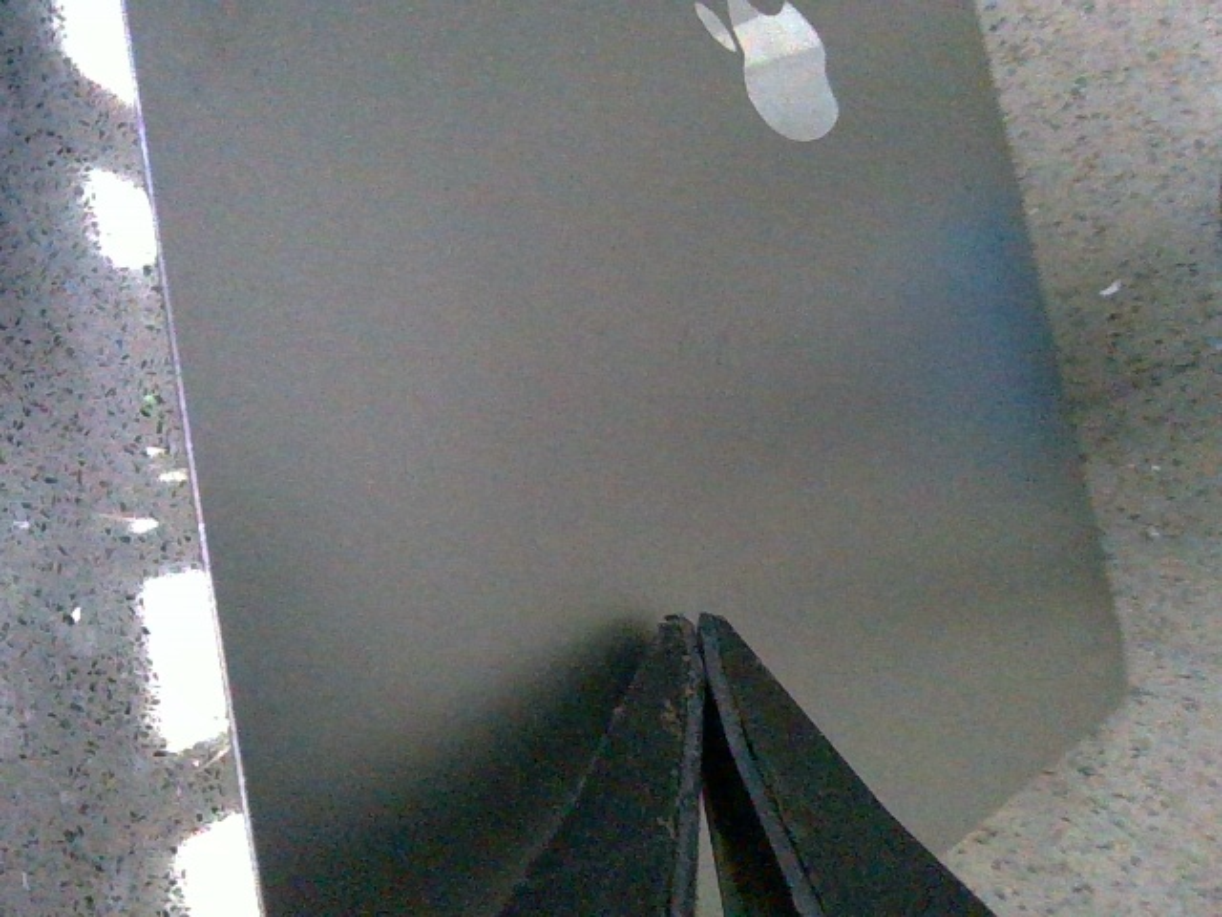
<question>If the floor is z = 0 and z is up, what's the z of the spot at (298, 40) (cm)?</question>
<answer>12.6cm.</answer>
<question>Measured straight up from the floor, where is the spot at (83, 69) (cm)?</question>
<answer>0.0cm.</answer>
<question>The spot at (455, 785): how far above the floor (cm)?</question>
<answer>12.3cm.</answer>
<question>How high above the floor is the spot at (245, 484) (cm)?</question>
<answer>13.2cm.</answer>
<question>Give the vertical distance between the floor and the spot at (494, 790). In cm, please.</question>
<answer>12.0cm.</answer>
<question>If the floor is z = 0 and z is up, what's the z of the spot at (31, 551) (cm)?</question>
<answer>0.0cm.</answer>
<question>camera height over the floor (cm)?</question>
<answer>21.2cm.</answer>
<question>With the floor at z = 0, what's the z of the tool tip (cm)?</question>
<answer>11.1cm.</answer>
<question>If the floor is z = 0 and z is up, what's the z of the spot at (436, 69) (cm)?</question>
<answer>11.8cm.</answer>
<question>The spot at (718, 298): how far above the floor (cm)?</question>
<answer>9.8cm.</answer>
